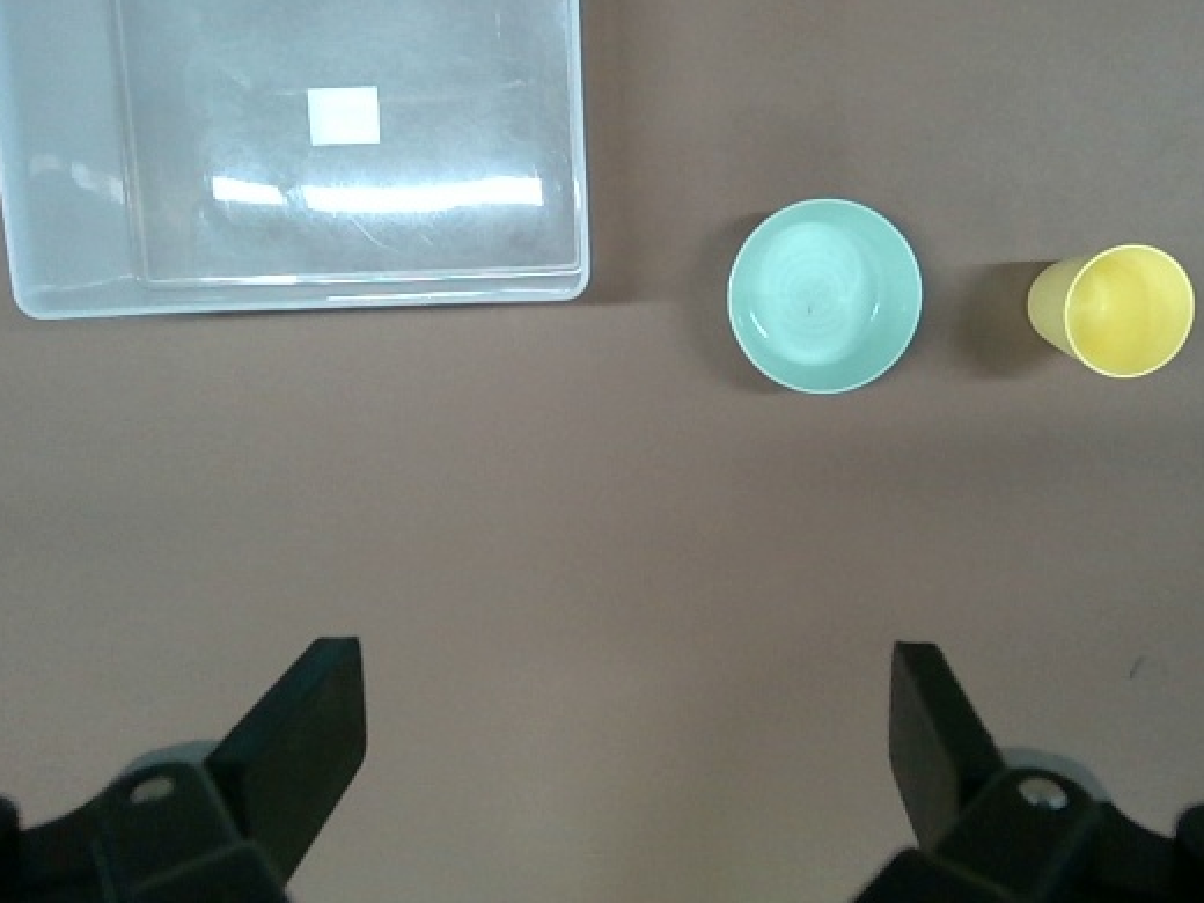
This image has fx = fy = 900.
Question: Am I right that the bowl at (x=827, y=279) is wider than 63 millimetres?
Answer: yes

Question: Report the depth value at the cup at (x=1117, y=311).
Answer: 0.567 metres

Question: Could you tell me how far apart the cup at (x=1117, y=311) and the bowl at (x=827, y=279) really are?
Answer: 0.183 metres

